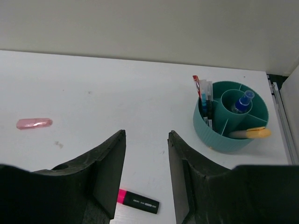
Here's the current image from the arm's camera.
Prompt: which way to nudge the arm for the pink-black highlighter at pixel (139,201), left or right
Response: left

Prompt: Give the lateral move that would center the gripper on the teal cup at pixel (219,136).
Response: 135 mm to the right

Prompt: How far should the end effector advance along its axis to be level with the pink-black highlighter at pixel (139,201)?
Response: 17 mm

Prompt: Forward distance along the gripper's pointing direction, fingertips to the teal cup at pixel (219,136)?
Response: 114 mm

